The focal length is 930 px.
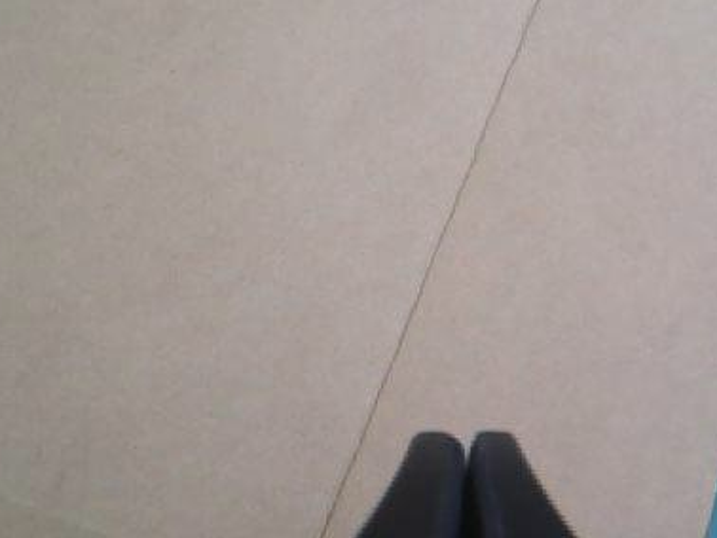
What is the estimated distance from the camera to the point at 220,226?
289 mm

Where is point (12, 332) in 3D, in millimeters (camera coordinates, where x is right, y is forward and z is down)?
(-97, 279, 18)

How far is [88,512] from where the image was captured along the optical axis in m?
0.261

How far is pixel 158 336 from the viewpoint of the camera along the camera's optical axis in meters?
0.277

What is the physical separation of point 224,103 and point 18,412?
4.34 inches

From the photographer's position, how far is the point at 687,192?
0.943 ft

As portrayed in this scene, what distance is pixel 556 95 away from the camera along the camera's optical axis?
302 millimetres

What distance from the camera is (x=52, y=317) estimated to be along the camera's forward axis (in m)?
0.280

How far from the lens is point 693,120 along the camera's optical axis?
0.972ft

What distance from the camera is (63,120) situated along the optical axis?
0.996 ft

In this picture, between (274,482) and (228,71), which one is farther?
(228,71)

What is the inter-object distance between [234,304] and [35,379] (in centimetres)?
5.7

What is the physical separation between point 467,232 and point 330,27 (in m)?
0.086

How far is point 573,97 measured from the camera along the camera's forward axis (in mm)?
301

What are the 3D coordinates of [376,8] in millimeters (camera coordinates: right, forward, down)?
(6, 316, -88)

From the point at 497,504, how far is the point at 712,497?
18.2cm

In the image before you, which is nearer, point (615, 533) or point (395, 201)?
point (615, 533)

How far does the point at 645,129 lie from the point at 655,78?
0.066 ft

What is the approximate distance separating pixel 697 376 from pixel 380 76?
0.137 m

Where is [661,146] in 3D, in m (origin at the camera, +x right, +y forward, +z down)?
(0.097, 0.293, -0.039)

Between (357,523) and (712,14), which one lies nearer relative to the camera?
(357,523)
